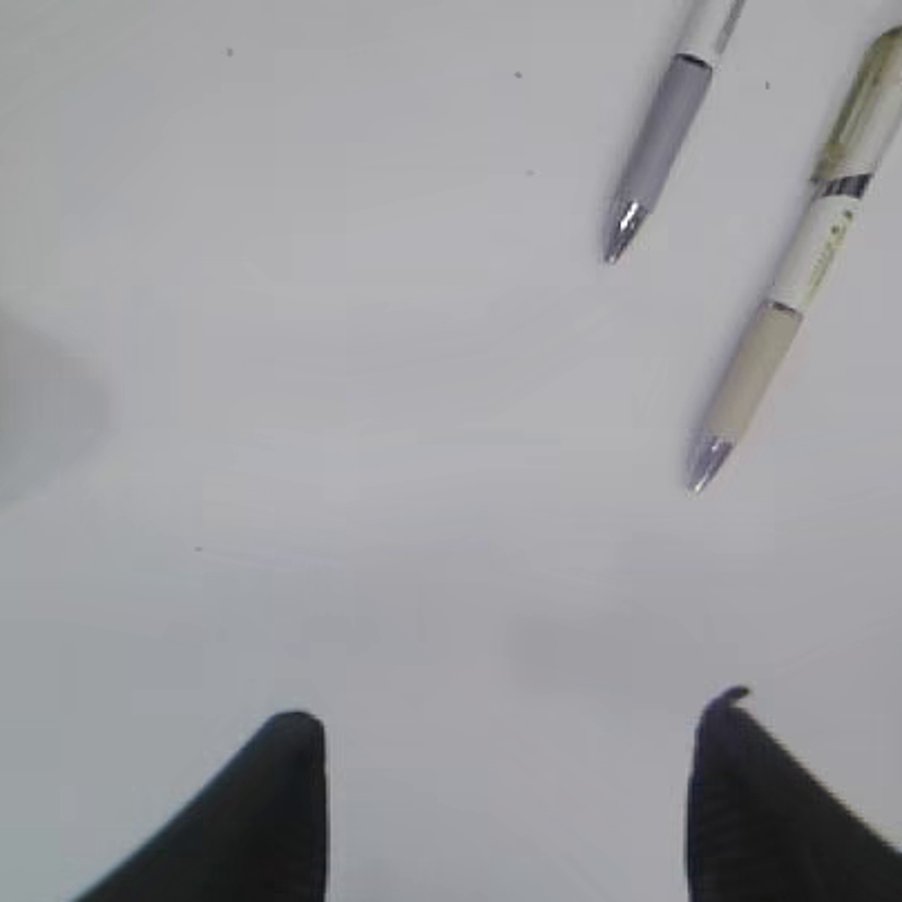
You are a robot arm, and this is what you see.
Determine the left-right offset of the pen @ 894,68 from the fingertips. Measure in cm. 10.3 cm right
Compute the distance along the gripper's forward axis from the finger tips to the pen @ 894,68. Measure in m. 0.214 m
